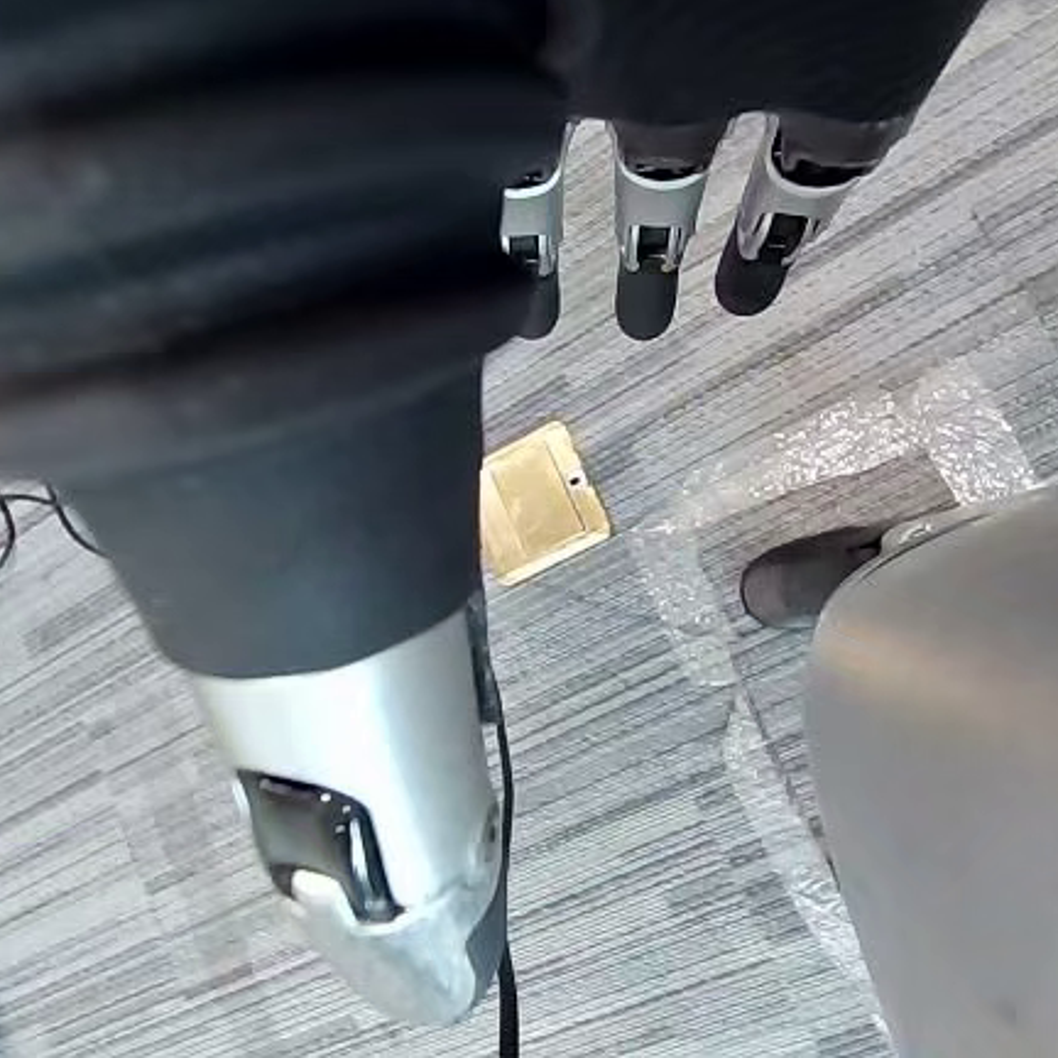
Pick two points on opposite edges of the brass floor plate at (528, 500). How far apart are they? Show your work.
True size: about 11.3 cm
Edge pixels: (502, 448), (559, 562)
Apparent size = sqrt((559 - 502)^2 + (562 - 448)^2) = 127 px
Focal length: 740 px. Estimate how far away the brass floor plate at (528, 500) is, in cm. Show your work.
Distance = focal length * true size / apparent size = 740 * 11.3 / 127 = 65.8 cm
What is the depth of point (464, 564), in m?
0.063
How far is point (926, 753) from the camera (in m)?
0.137
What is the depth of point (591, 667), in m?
0.634
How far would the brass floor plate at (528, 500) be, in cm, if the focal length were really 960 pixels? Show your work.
Distance = focal length * true size / apparent size = 960 * 11.3 / 127 = 85.4 cm
